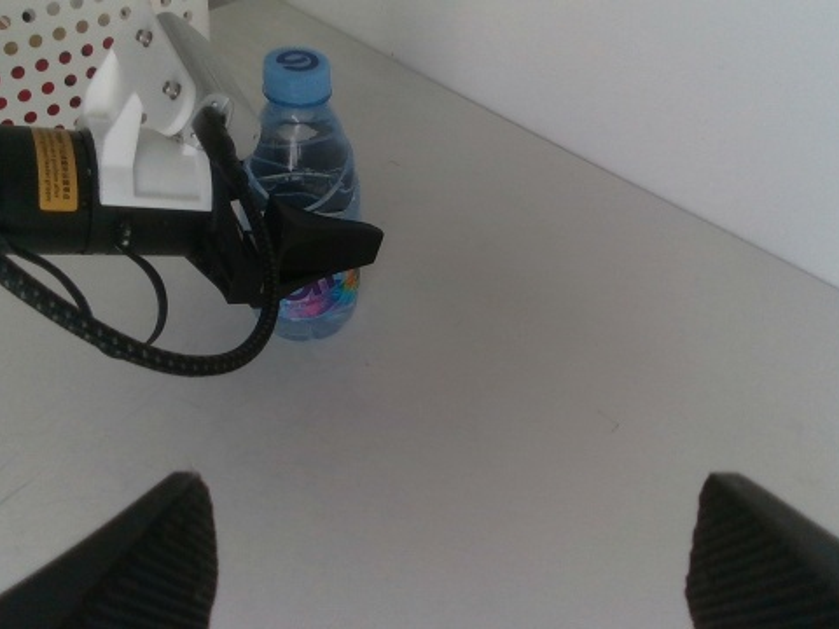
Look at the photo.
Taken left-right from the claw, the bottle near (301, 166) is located 0.06 m to the left.
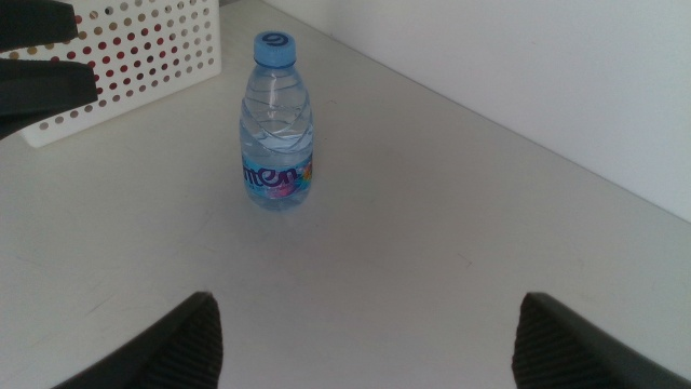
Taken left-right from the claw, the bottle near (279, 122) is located 0.06 m to the left.
